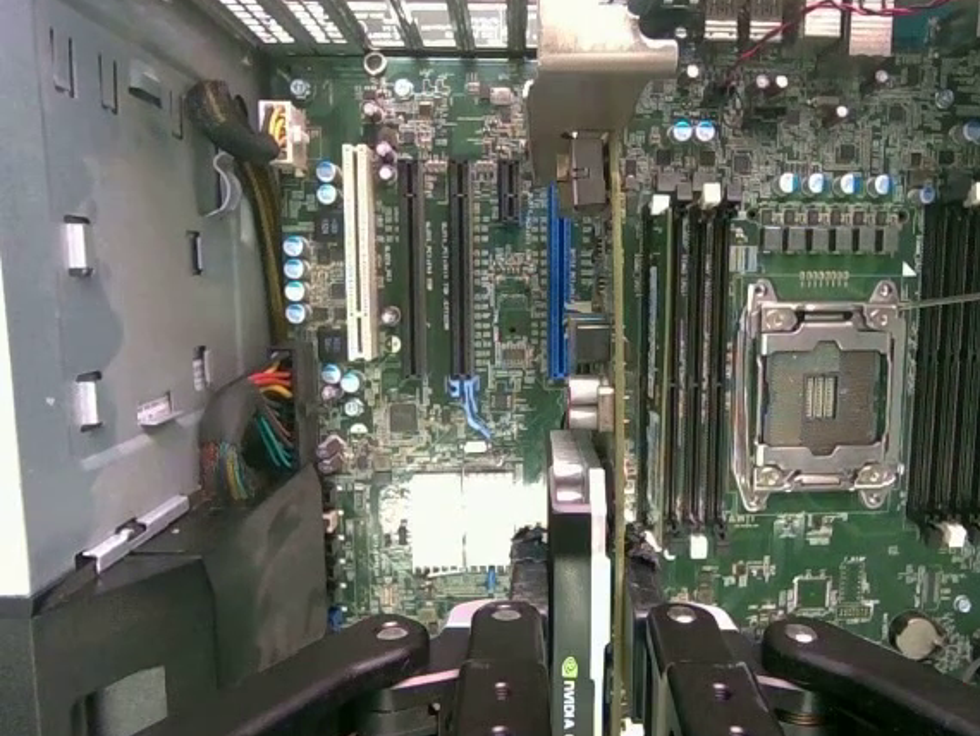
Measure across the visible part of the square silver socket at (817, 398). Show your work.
True size ≈ 8.3 cm
Endpoints: (815, 491), (821, 304)
Size in pixels = √((821 − 815)² + (491 − 304)²) = 187 px
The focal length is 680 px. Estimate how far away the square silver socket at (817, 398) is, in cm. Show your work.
Distance from the camera = focal length × true size ÷ size in pixels = 680 × 8.3 ÷ 187 = 30.2 cm
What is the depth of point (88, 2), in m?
0.17
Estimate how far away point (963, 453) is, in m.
0.30
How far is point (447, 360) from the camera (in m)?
0.29
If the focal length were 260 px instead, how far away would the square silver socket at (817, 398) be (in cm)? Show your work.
Distance from the camera = focal length × true size ÷ size in pixels = 260 × 8.3 ÷ 187 = 11.5 cm
